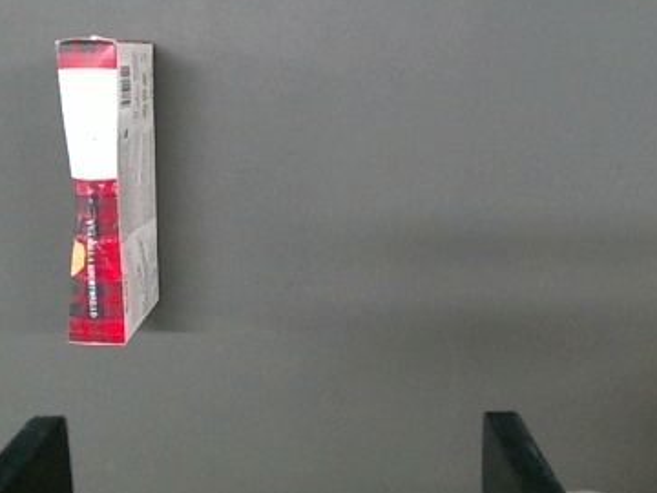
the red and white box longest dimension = 8.0 inches
